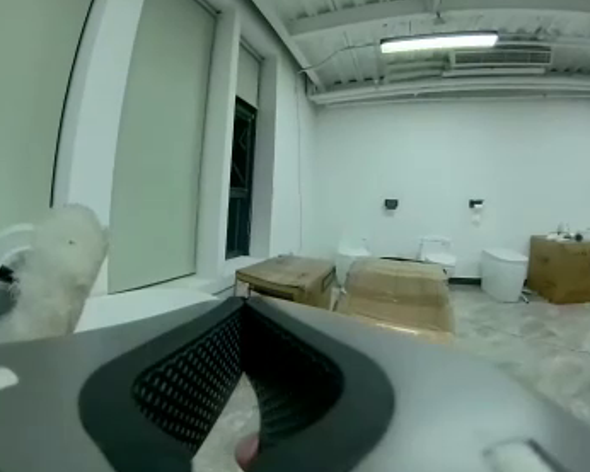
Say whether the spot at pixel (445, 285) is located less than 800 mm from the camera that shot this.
No

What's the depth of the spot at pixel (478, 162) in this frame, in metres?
Depth: 2.792 m.

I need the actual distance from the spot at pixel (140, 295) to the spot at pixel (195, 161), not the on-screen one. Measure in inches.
The distance is about 36.9 in.

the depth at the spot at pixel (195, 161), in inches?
Roughly 62.0 in.

